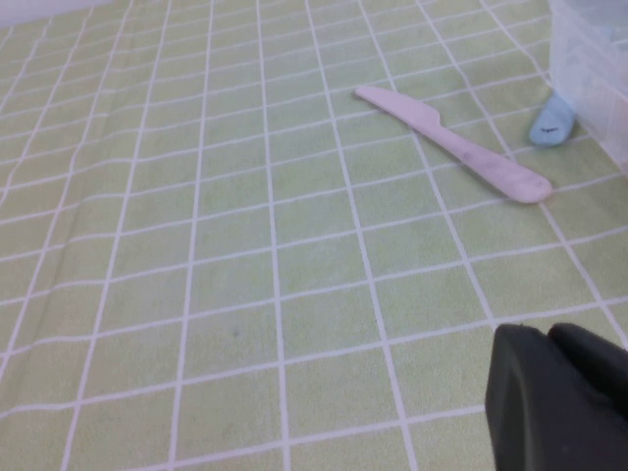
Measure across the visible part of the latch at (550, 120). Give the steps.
True span ≈ 2.6 cm
Opposite edges: (538, 113), (571, 133)
Span in the image = √((571 - 538)² + (133 - 113)²) = 39 px
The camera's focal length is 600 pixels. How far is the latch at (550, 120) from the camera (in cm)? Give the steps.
Distance from the camera = focal length × true span / span in the image = 600 × 2.6 / 39 = 40.0 cm
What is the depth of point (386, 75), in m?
0.481
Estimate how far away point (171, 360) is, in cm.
31.2
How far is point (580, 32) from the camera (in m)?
0.353
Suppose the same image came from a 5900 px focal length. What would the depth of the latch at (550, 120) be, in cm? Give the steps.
Distance from the camera = focal length × true span / span in the image = 5900 × 2.6 / 39 = 393.3 cm
